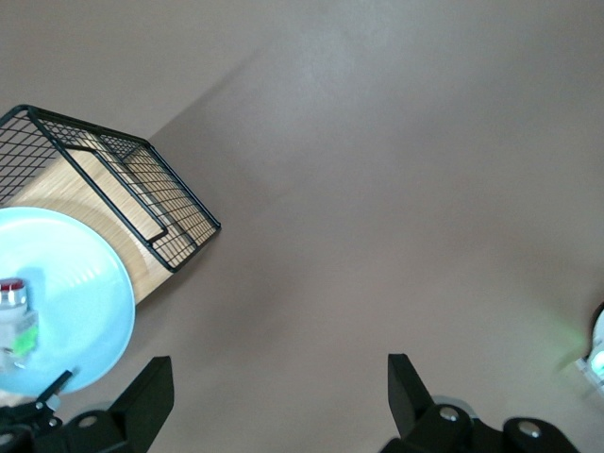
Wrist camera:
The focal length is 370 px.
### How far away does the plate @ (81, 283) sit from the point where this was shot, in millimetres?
Approx. 352 mm.

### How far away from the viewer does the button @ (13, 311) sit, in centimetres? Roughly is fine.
Approx. 34 cm.

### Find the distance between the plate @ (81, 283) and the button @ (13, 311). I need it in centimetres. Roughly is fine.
Approx. 6 cm.

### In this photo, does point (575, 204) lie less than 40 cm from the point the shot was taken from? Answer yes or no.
No.

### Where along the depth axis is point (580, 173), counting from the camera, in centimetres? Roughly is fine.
Approx. 55 cm.

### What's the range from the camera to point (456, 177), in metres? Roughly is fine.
Approx. 0.53 m.

